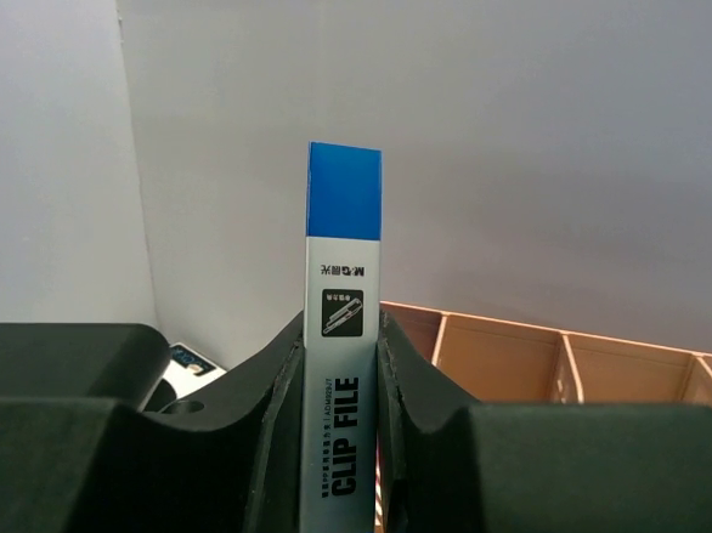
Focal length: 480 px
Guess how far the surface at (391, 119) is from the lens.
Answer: 45.7 centimeters
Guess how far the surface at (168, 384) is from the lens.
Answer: 52.1 centimeters
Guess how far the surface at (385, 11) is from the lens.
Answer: 43.1 centimeters
